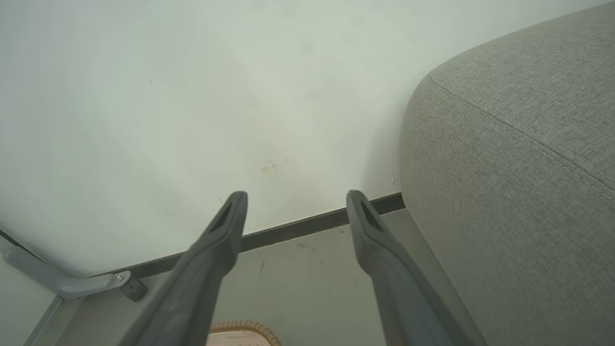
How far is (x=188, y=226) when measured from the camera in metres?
0.572

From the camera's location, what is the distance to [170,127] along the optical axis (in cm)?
44.1

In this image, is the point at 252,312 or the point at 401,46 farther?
the point at 252,312

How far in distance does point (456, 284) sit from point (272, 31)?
1.348ft

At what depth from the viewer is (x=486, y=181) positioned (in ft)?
0.700

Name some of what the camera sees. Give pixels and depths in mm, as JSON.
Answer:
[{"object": "seat", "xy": [515, 168], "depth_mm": 188}]

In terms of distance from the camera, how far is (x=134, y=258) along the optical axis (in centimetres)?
62.4

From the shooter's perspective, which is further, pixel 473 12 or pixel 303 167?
pixel 303 167

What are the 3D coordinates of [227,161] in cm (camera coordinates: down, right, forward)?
(-2.2, -15.3, 48.3)

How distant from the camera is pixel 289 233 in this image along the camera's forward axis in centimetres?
58.8

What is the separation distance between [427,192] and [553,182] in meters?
0.161

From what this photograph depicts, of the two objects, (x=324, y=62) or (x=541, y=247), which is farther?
(x=324, y=62)

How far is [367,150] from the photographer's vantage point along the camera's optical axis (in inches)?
18.96

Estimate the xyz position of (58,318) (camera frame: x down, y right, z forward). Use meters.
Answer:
(0.367, -0.636, 0.579)

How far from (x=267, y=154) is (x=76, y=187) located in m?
0.402

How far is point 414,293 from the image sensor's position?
0.209 feet

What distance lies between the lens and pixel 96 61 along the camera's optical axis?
0.377 metres

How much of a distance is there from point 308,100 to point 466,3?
0.256m
